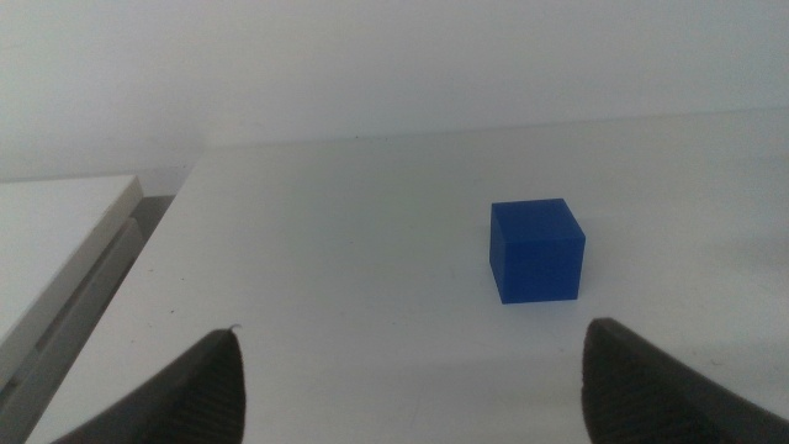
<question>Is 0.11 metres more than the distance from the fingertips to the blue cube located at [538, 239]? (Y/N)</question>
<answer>N</answer>
